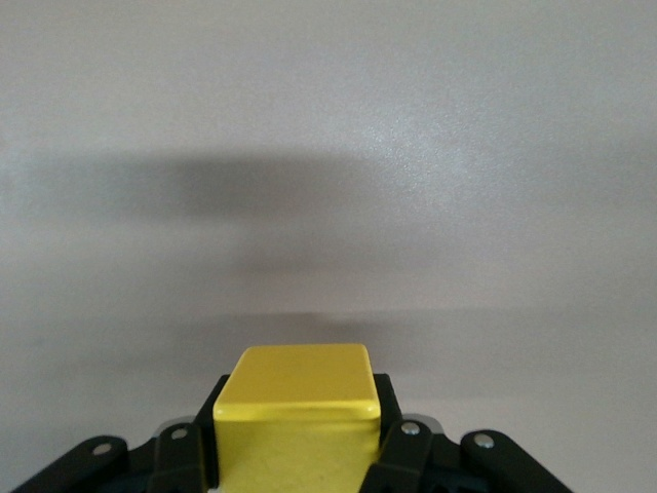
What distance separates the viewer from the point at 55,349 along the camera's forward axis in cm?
20.3

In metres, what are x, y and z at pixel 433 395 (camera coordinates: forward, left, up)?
(0.212, -0.055, -0.079)

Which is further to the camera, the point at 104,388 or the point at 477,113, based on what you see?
the point at 104,388

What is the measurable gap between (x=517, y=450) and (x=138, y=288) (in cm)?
17.7

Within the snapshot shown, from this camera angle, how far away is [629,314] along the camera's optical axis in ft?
0.672

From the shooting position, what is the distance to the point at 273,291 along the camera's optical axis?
0.654 ft

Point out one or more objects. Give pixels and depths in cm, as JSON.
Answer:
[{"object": "yellow block", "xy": [298, 406], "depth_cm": 11.9}]

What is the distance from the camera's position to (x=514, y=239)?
19.6 centimetres

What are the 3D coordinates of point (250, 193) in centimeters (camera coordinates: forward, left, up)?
(19.0, 3.8, 2.6)

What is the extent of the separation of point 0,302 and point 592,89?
30.5 cm

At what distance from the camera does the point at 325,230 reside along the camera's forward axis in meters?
0.194

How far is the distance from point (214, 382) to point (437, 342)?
0.119 m

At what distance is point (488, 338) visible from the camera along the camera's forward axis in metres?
0.206

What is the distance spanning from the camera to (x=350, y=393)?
0.124 metres

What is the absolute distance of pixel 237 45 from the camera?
17.6cm

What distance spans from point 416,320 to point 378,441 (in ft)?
0.305

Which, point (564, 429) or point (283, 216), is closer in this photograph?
point (283, 216)
